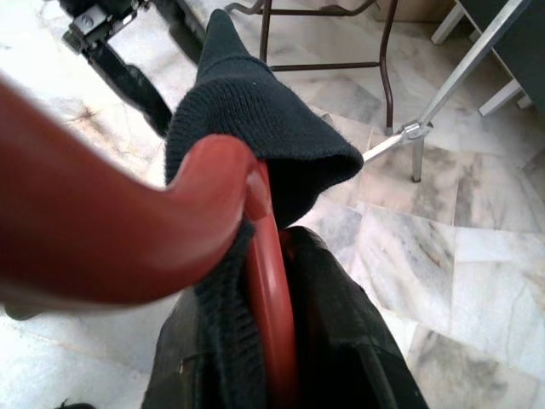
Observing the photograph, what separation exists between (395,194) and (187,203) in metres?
1.122

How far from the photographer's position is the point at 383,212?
1.062m

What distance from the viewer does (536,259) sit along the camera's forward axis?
1.124m

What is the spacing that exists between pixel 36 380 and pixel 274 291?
0.851 metres

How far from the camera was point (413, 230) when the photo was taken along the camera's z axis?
105.9cm

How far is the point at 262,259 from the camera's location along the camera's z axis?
0.211 feet

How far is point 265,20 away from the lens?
0.958 meters

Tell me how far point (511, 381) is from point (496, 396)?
6.8 centimetres

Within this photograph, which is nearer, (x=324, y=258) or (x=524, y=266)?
(x=324, y=258)

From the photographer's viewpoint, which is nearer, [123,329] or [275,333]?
[275,333]

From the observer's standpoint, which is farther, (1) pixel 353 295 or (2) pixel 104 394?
(2) pixel 104 394

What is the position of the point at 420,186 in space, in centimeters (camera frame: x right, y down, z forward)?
(49.7, -4.3, 114.4)

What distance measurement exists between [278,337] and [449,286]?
1.103 metres

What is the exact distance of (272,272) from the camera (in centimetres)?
6.4

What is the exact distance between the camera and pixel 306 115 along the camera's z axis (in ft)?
0.304

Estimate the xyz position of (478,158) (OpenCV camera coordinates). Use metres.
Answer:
(0.769, -0.149, 1.269)

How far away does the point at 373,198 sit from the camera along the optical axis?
1076mm
